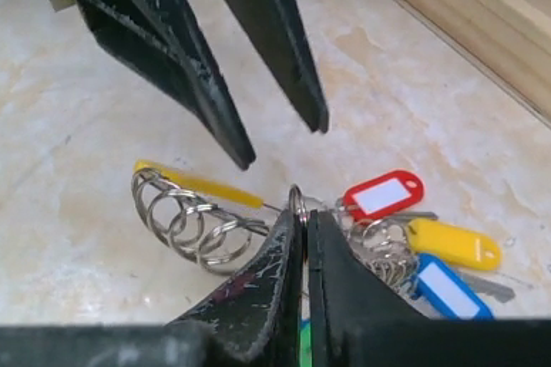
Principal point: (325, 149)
I'm trying to figure out where the red tag is compared to the tips of the gripper fingers. Can you give me x, y, z in centimetres? The axes follow the camera: x right, y down, z forward.
(3.9, 0.0, 12.5)
Using the camera axes x right, y down, z forward, what are the x, y, z coordinates of the yellow-tagged key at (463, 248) in centimetres?
(6.6, 4.7, 26.8)
